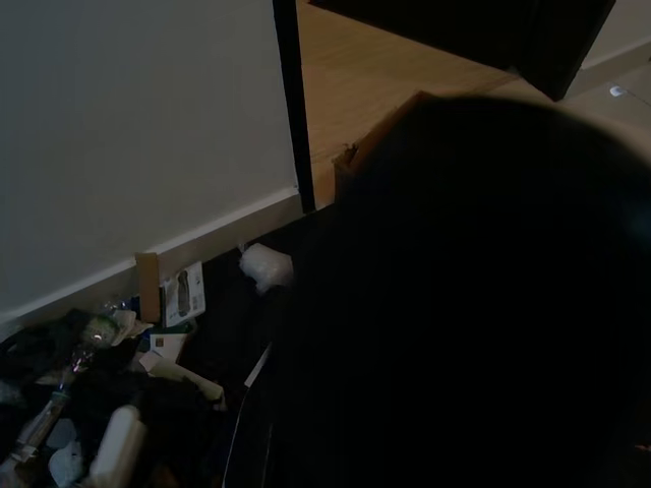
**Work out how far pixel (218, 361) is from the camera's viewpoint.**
72.8 cm, roughly.

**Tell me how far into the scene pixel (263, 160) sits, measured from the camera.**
Looks like 75.2 cm.

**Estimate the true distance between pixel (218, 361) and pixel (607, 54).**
Around 139.0 cm.

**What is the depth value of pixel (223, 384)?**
Around 70.6 cm.

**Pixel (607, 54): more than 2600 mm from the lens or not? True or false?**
false

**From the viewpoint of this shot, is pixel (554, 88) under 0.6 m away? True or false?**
false

